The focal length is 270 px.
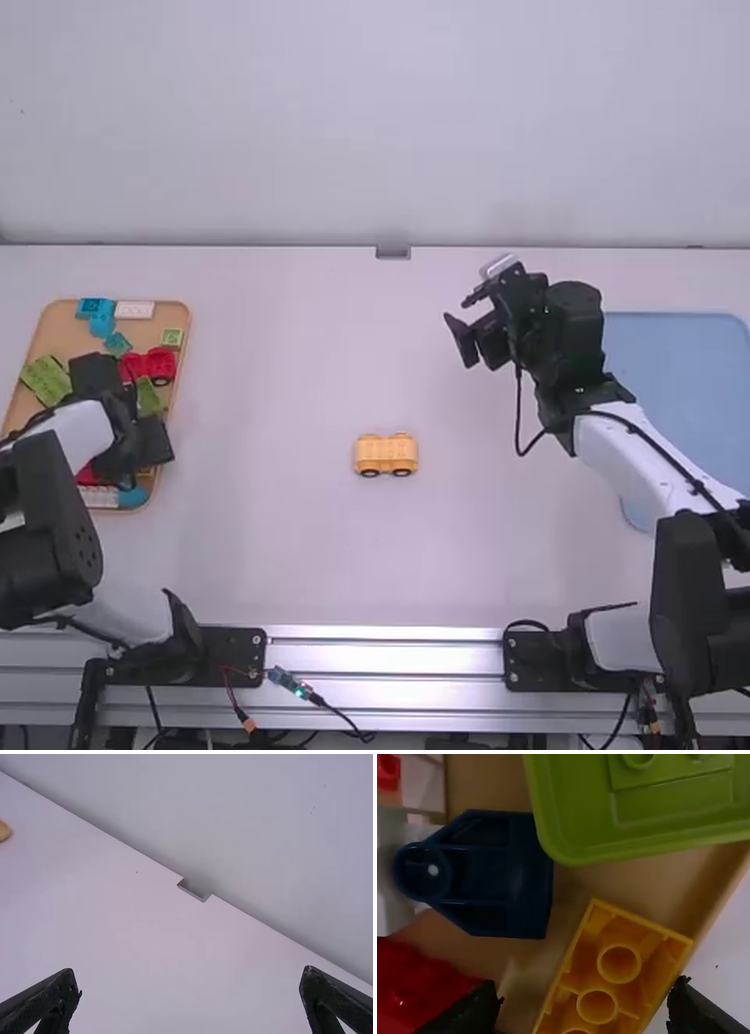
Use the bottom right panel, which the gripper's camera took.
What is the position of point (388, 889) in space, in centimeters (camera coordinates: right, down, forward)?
(-4.3, -0.1, 6.9)

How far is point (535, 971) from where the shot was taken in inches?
4.34

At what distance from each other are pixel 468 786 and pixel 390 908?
1.97 inches

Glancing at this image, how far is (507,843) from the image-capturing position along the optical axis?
73 millimetres

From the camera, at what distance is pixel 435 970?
10.7 centimetres

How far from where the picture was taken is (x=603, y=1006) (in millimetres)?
86

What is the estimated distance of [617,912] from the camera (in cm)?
8.1

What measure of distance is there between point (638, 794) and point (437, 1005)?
9.2cm

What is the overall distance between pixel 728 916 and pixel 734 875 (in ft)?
0.061

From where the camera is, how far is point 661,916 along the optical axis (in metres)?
0.096

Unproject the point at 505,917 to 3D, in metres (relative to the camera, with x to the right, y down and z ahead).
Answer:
(-0.016, 0.006, 0.076)

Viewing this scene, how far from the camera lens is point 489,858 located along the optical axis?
73 mm

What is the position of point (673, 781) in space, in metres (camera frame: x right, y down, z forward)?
(0.027, -0.027, 0.065)

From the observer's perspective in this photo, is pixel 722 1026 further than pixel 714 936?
No

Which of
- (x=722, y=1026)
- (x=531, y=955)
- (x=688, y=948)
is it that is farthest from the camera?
(x=531, y=955)

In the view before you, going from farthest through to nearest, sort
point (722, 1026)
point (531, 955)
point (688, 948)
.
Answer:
1. point (531, 955)
2. point (688, 948)
3. point (722, 1026)

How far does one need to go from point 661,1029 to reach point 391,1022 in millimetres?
98

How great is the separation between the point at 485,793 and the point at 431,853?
0.035 metres

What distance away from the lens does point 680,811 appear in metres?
0.067

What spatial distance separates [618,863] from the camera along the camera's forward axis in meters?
0.095

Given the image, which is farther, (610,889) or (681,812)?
(610,889)

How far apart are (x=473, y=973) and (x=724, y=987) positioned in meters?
0.101
